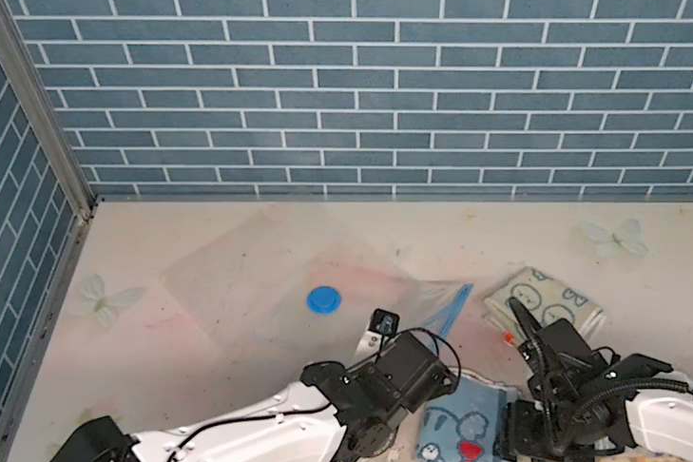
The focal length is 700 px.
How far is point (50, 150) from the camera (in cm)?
116.4
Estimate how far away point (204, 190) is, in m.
1.270
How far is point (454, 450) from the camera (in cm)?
90.9
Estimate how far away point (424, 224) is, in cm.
122.5
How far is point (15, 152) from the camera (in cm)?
107.2
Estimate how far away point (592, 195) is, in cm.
127.8
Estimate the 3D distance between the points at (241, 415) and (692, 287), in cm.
83.6
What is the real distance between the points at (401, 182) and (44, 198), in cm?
60.3
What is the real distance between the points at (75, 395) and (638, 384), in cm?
76.8
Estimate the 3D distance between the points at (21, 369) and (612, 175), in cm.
102.5
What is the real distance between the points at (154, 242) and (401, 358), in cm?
66.0
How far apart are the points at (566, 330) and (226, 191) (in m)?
0.744
